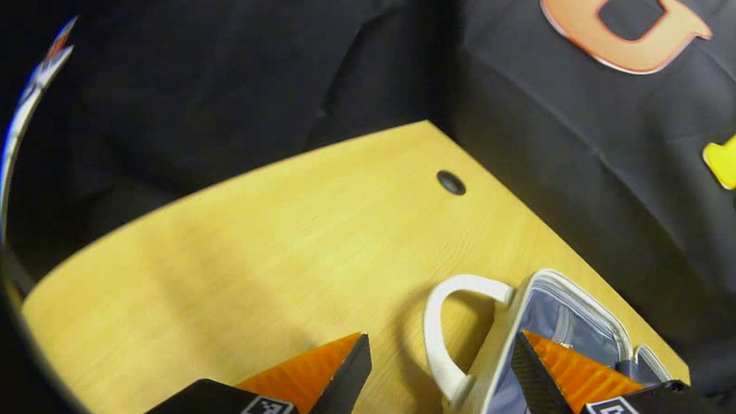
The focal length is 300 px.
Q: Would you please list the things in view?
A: Wooden tabletop, container with a white handle, gripper fingers, dark backdrop, orange and yellow cutout shapes.
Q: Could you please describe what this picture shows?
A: A gripper with orange and black fingers is held over a light wooden surface with a white-handled container on it, against a dark fabric-like backdrop.
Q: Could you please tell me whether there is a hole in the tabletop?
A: Yes, there is.
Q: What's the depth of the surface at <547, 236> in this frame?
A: Depth: 44.1 cm.
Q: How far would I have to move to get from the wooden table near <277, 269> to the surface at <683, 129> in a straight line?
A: Straight line: 61.7 cm.
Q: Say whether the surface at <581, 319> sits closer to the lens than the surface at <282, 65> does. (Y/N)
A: Y.
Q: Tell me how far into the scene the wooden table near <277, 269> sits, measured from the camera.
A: That's 20.7 cm.
